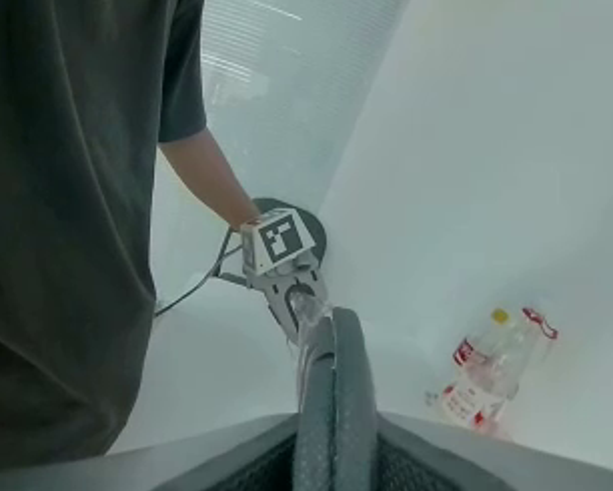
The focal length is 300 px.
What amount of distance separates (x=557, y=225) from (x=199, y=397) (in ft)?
2.12

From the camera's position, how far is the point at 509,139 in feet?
1.85

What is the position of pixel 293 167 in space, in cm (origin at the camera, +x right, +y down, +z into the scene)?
(-6.5, -37.1, 142.5)

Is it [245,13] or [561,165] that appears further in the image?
[245,13]

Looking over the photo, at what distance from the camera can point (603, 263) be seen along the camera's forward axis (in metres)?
0.31

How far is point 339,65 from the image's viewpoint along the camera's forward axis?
4.099ft

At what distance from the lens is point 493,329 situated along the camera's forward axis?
469 millimetres

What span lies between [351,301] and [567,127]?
0.88 metres

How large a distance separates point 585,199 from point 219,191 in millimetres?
575

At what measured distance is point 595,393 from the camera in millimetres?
263

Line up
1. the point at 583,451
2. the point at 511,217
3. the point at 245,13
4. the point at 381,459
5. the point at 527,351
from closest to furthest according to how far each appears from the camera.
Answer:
1. the point at 381,459
2. the point at 583,451
3. the point at 527,351
4. the point at 511,217
5. the point at 245,13

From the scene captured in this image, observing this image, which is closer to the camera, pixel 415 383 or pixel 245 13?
pixel 415 383

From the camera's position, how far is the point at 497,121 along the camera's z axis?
610 millimetres

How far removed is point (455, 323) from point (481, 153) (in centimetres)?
41.0

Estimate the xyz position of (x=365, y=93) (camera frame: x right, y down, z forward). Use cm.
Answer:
(25.5, -69.3, 128.3)

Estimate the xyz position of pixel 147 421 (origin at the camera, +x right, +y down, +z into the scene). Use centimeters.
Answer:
(-22.3, 23.6, 35.7)

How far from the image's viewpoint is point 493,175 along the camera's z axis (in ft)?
1.94

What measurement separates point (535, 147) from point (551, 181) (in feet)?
0.32

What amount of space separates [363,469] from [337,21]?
1537 mm

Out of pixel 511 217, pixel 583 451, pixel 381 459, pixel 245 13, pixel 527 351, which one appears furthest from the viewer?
pixel 245 13

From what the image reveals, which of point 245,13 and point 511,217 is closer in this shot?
point 511,217

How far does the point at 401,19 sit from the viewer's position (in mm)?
1135

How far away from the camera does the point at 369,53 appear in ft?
4.00
